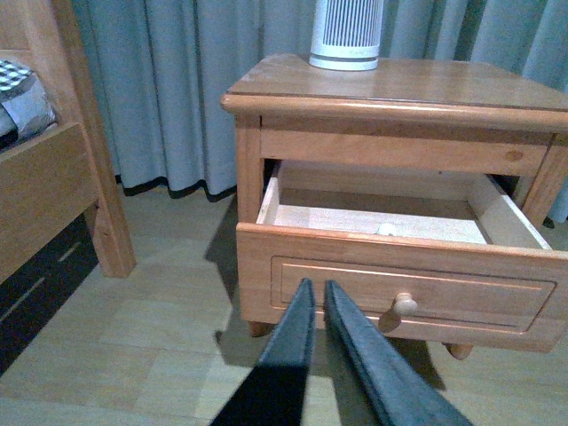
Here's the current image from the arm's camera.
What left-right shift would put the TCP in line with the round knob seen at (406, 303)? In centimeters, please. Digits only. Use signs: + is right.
12
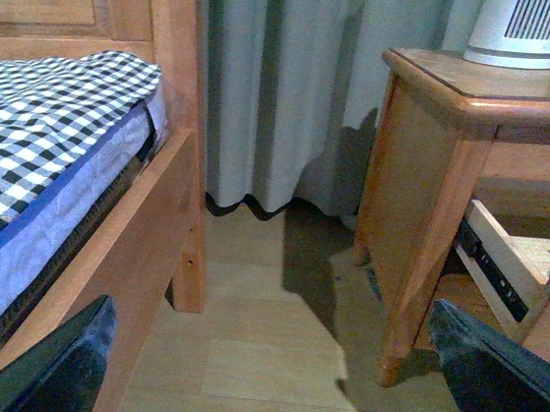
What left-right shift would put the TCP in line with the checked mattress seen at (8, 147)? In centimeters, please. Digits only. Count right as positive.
-16
